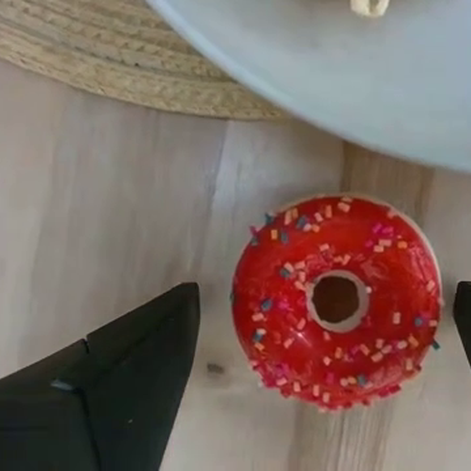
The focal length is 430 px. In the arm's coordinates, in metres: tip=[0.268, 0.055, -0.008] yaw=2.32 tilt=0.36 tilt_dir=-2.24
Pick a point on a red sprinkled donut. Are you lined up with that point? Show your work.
Red sprinkled donut: at (336, 301)
Spot straight below the gripper: (339, 308)
Error right in the picture ≈ -0.001 m
Error up in the picture ≈ 0.002 m
Picture right, in the arm's axes = (cos(yaw), sin(yaw)) = (cos(2.32), sin(2.32)) = (-0.681, 0.732)
Picture up, in the arm's axes = (-sin(yaw), cos(yaw)) = (-0.732, -0.681)
Move = error right * picture right + error up * picture up = -0.001 * (-0.681, 0.732) + 0.002 * (-0.732, -0.681) = (-0.001, -0.002) m
Goal = tip + move = (0.268, 0.055) + (-0.001, -0.002) = (0.267, 0.053) m
Length of the move = sqrt((-0.001)^2 + (-0.002)^2) = 0.002 m
Lined up (within 0.02 m)? 0.002 < 0.02, so yes
